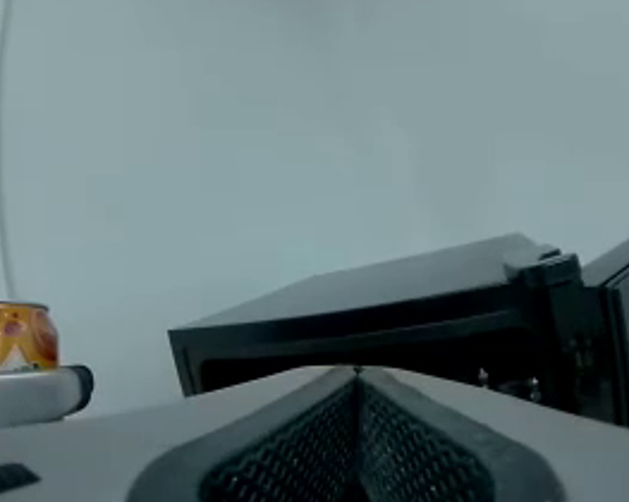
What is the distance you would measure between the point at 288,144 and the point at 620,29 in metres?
0.856

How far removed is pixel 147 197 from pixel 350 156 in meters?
0.610

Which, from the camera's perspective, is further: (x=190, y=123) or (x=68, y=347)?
(x=190, y=123)

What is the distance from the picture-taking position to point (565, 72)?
621 mm

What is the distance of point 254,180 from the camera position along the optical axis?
0.886 metres

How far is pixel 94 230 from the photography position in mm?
671

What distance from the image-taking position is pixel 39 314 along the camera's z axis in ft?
0.653

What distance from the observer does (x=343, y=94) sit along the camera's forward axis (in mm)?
1057

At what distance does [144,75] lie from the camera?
0.746 metres

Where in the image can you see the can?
[8,335]

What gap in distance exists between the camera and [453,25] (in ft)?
2.549

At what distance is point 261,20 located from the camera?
0.952 meters

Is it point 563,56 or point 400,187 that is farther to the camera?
point 400,187

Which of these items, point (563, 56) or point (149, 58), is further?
point (149, 58)

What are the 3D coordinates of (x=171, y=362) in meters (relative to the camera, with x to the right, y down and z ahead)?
(-0.295, 0.231, 0.728)

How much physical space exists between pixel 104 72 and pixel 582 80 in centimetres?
106.2

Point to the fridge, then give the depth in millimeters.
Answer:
(414, 307), 270 millimeters

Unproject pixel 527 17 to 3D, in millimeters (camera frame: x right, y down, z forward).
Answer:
(491, -536, 644)

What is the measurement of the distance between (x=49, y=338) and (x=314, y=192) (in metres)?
0.838
